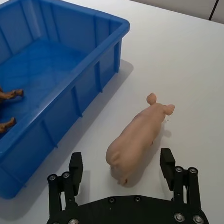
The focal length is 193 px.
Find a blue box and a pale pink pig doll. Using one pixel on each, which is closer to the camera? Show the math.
Blue box: pixel (82, 87), depth ~ 20.8 cm
Pale pink pig doll: pixel (138, 136), depth ~ 16.6 cm
Depths: 16.6 < 20.8
Answer: pale pink pig doll
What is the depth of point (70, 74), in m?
0.18
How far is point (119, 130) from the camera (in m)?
0.23
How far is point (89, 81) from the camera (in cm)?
21.7
